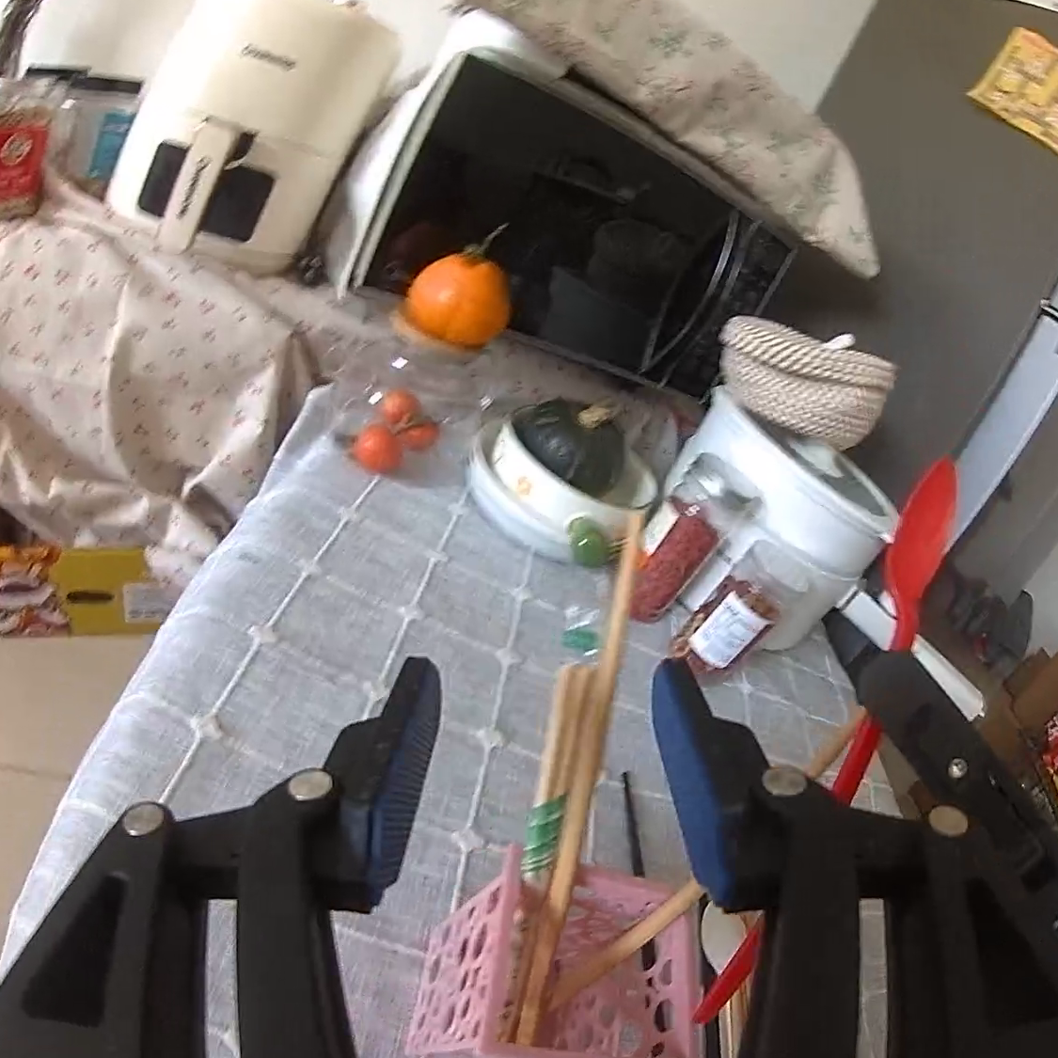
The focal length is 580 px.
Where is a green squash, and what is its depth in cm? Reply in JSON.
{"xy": [577, 439], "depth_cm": 47.6}
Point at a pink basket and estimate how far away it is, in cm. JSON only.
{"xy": [467, 954], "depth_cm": 15.5}
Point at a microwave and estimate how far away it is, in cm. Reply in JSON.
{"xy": [624, 248], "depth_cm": 53.5}
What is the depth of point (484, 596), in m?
0.418
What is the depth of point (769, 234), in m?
0.564
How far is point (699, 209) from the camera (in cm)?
52.2
